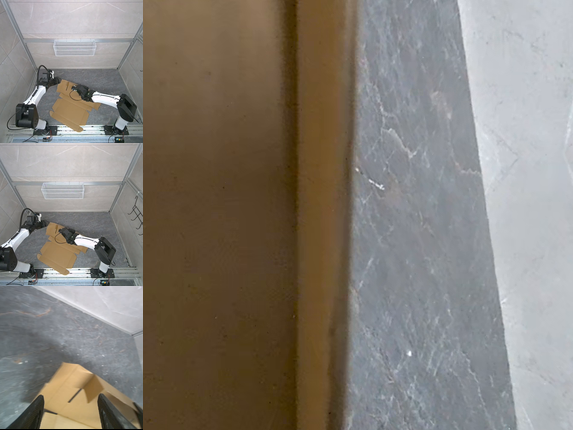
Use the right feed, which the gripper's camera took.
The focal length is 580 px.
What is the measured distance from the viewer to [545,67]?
0.460 meters

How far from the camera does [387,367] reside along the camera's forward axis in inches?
14.08

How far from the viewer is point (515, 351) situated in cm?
59.5

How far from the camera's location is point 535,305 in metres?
0.560

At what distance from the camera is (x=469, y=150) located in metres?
0.457

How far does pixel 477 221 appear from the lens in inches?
18.72

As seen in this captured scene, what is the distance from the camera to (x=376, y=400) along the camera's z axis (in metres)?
0.348

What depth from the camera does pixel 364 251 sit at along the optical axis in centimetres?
33.0
